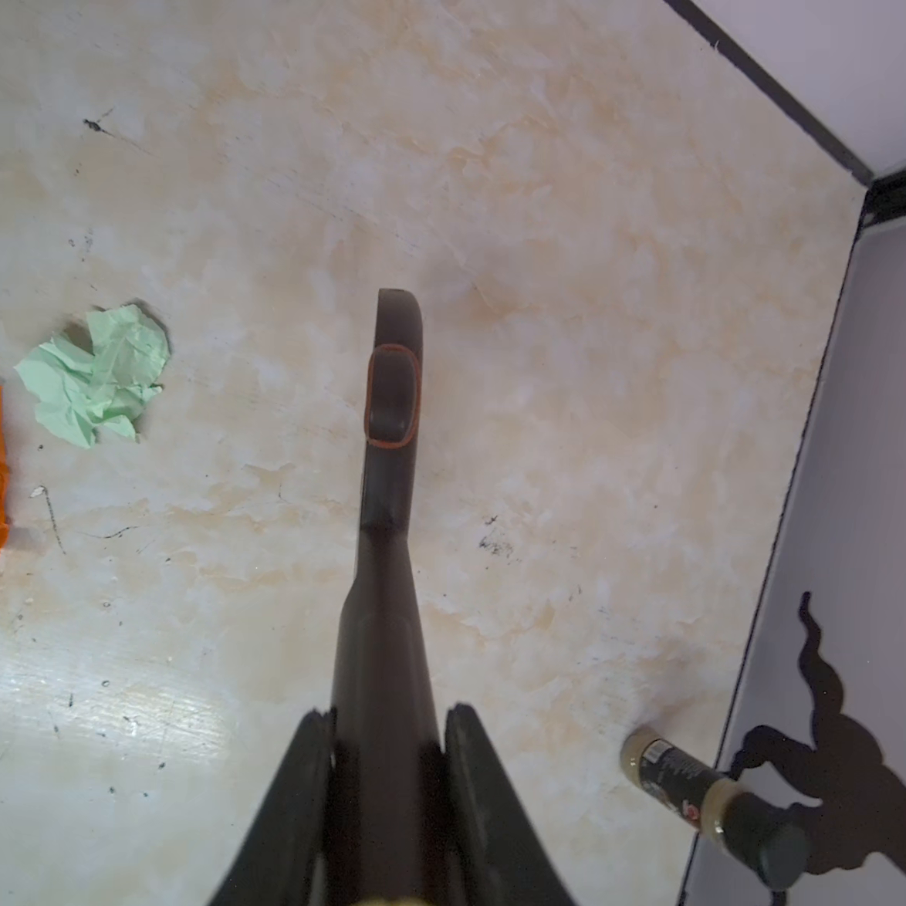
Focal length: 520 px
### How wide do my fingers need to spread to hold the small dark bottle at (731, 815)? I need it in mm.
37

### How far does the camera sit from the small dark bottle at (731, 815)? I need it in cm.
31.4

